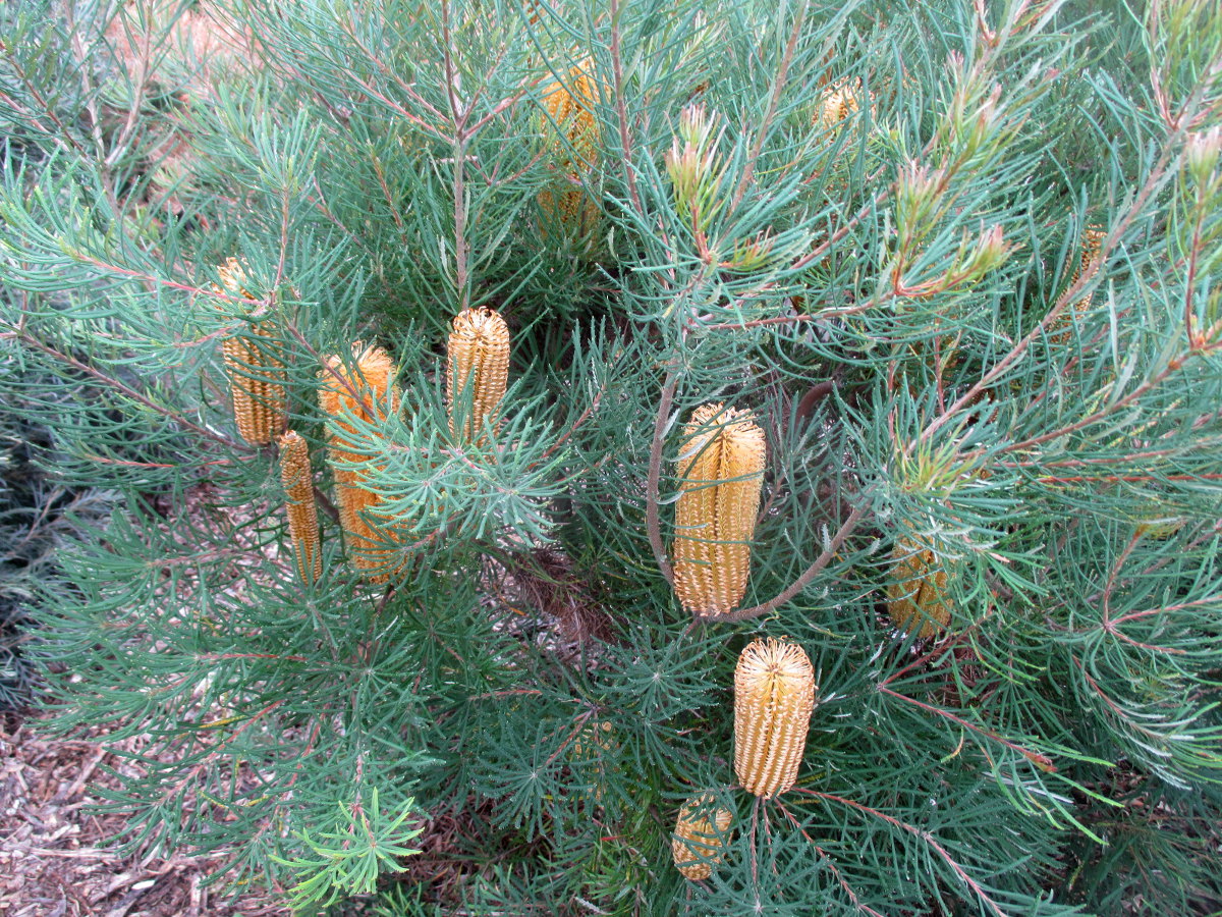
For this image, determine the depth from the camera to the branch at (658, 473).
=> 74.7 cm
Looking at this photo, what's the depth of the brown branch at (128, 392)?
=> 89.9 cm
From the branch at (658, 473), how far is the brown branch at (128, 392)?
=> 41.9 cm
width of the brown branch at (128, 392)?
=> 0.6 cm
